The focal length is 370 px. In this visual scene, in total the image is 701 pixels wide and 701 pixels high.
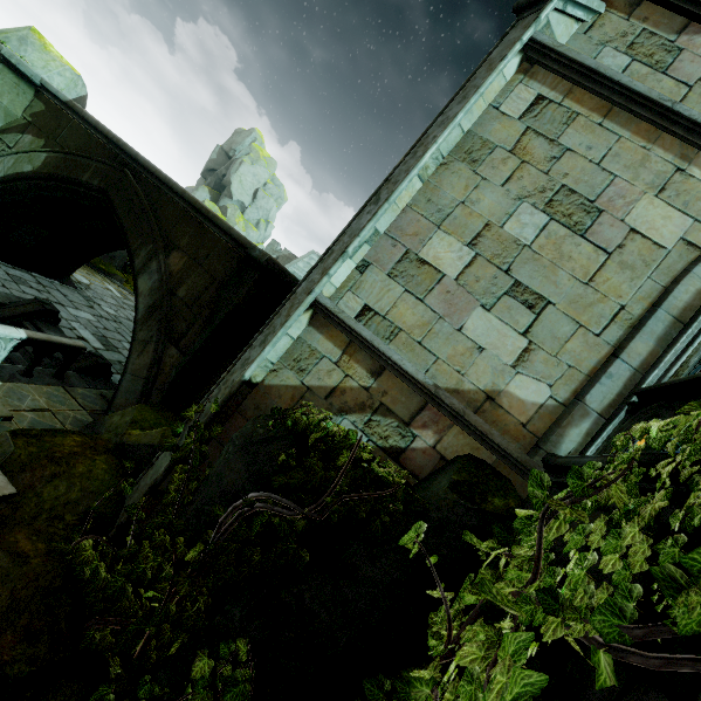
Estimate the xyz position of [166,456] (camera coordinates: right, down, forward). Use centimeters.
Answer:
(-257, 148, 512)

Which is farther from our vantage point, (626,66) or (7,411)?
(7,411)

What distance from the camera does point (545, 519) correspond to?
8.65ft

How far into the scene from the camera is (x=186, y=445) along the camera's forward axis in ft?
14.7

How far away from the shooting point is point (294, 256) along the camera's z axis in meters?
48.4

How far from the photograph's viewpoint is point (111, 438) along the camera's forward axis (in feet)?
19.7

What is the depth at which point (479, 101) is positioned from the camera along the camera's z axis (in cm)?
516

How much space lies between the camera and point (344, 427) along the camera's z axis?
4.39 m

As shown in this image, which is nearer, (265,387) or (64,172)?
(265,387)

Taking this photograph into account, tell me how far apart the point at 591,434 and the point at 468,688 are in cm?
330

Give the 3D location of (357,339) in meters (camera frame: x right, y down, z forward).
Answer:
(0.09, -0.14, 4.97)

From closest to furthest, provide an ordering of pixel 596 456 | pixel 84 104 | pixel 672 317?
pixel 596 456 → pixel 672 317 → pixel 84 104

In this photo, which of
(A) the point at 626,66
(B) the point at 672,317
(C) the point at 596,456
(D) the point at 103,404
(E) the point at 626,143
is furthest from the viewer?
(D) the point at 103,404

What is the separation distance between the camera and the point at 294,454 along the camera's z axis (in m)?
3.81

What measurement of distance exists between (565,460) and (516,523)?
1402mm

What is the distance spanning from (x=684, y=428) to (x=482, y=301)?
281 centimetres

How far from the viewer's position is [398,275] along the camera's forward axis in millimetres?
5051

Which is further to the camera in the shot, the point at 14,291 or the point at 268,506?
the point at 14,291

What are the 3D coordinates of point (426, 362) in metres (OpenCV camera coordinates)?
(0.97, 0.15, 4.82)

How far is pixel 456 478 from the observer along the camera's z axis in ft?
13.4

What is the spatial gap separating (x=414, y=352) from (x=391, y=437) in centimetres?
112

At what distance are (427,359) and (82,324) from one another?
11.5 metres

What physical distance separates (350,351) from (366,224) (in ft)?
5.56
